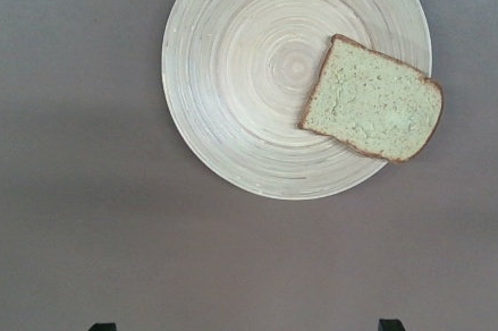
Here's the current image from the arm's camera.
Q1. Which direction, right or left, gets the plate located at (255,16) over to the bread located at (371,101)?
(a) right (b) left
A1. a

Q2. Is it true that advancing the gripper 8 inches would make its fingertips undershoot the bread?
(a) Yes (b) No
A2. a

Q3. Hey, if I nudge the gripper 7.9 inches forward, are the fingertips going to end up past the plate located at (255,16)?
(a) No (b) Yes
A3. a

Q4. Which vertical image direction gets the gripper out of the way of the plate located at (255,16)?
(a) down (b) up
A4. a

